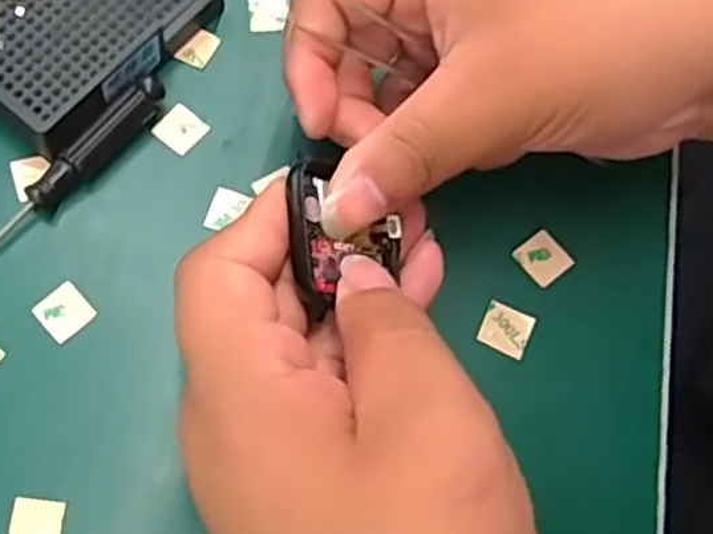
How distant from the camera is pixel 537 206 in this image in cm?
29.2

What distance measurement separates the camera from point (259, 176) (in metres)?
0.28

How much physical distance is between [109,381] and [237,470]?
0.08m

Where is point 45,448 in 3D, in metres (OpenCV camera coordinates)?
(-0.095, 0.056, 0.240)

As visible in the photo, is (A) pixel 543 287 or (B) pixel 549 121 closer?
(B) pixel 549 121

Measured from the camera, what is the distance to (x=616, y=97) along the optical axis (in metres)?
0.23

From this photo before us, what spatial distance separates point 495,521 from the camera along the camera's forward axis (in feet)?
0.59

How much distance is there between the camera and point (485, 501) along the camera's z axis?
7.03 inches

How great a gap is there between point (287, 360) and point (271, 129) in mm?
121

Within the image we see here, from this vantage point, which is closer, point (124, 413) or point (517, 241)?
point (124, 413)

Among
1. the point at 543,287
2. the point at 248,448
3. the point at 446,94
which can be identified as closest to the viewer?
the point at 248,448

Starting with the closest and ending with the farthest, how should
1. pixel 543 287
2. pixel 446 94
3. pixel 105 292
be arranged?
pixel 446 94 < pixel 105 292 < pixel 543 287

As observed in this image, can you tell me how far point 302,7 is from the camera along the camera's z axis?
239mm

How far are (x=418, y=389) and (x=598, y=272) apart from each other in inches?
5.18

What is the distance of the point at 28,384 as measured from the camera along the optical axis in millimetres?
245

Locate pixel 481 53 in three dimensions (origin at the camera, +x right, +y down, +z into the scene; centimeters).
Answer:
(3.4, -5.9, 23.0)

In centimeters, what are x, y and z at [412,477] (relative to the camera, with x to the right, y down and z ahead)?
(1.1, 4.3, 17.4)

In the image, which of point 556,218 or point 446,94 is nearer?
point 446,94

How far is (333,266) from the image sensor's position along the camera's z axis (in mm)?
231

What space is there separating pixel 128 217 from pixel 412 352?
0.12 meters

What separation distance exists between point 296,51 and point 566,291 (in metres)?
0.12

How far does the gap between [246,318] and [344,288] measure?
0.04m

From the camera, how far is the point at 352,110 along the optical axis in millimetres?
256
